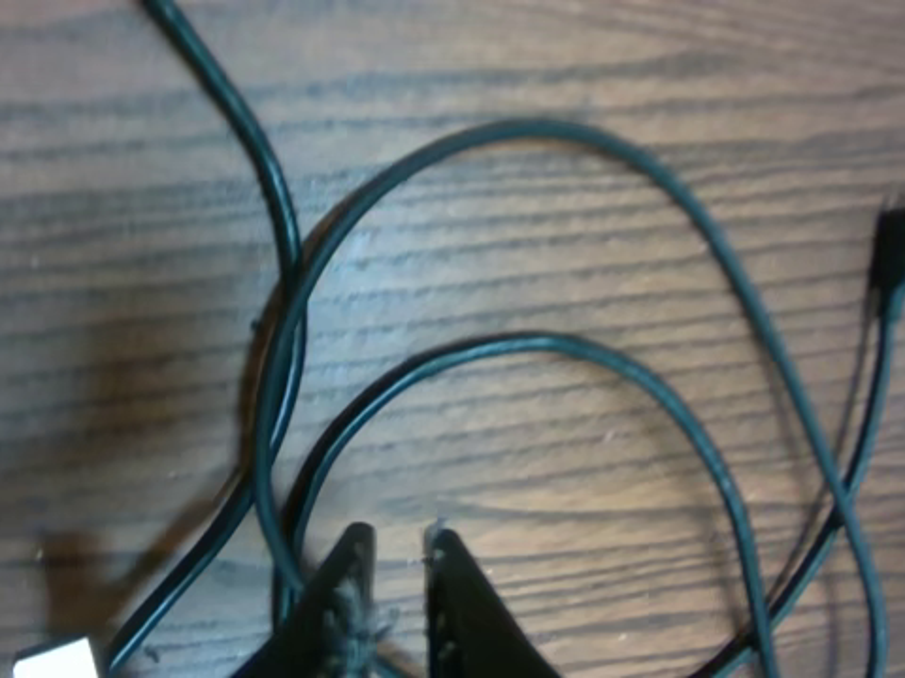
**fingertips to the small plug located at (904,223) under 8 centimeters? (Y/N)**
N

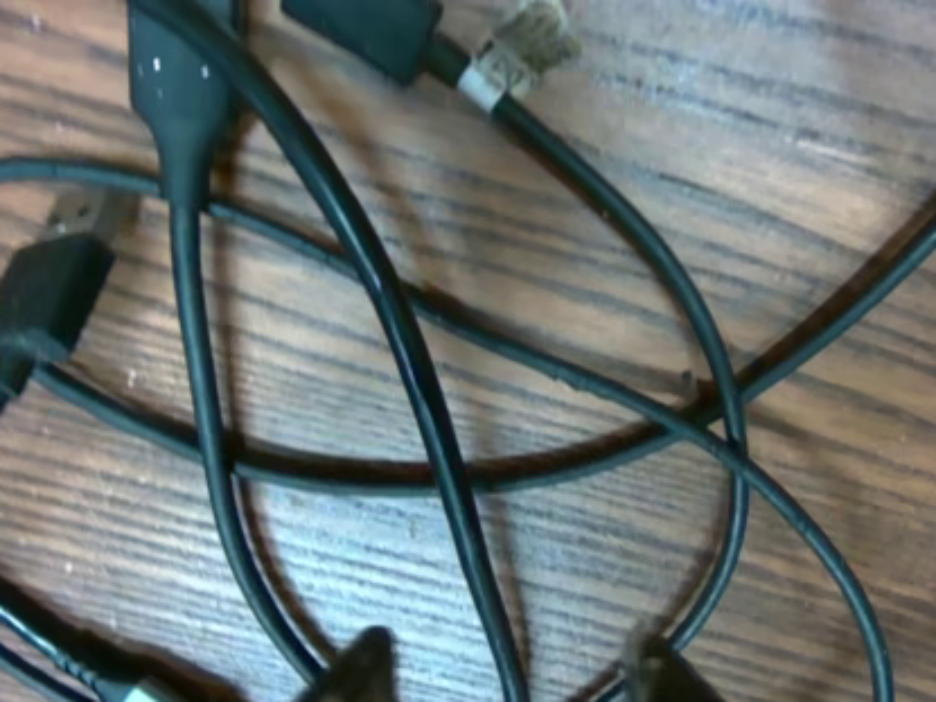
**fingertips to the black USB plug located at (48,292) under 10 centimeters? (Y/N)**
Y

